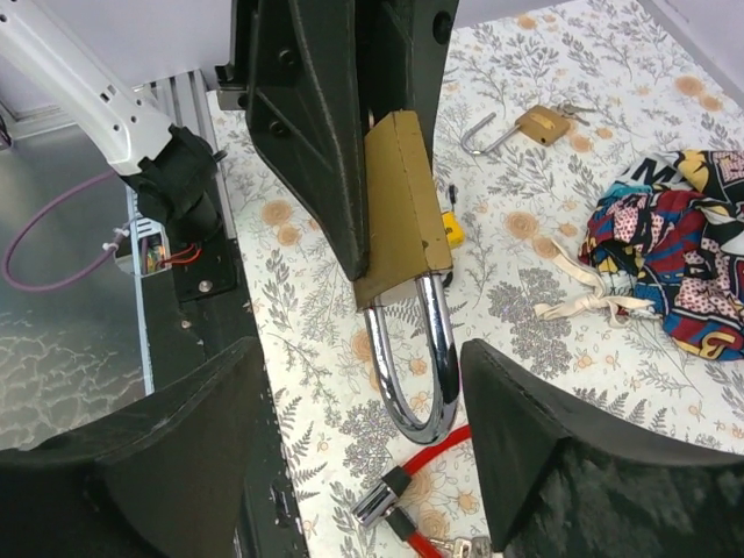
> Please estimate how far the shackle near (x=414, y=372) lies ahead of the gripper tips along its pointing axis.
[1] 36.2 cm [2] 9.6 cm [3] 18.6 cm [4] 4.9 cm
3
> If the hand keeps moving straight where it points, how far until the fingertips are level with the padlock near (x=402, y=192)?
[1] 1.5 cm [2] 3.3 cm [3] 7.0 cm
2
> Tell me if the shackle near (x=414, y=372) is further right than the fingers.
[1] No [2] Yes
2
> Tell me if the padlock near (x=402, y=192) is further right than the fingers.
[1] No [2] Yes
2
